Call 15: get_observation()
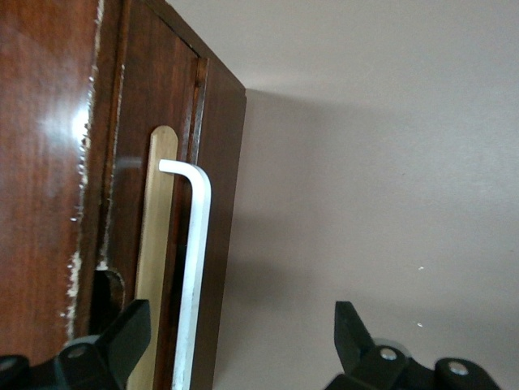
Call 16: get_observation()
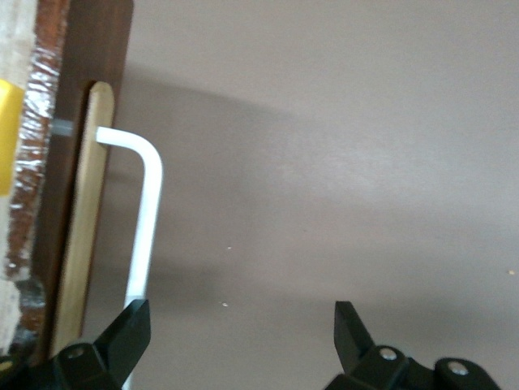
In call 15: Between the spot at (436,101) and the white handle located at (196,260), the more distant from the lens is the spot at (436,101).
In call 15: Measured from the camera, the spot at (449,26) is 29.0 cm away.
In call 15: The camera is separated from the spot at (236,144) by 32.1 cm.
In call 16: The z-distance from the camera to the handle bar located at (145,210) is 14.8 cm.
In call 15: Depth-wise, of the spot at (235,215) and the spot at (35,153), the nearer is the spot at (35,153).
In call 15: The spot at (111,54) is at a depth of 14.5 cm.
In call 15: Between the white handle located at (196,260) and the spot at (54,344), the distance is 7.8 cm.
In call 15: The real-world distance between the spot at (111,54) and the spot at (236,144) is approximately 18.2 cm.
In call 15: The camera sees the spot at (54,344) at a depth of 14.6 cm.
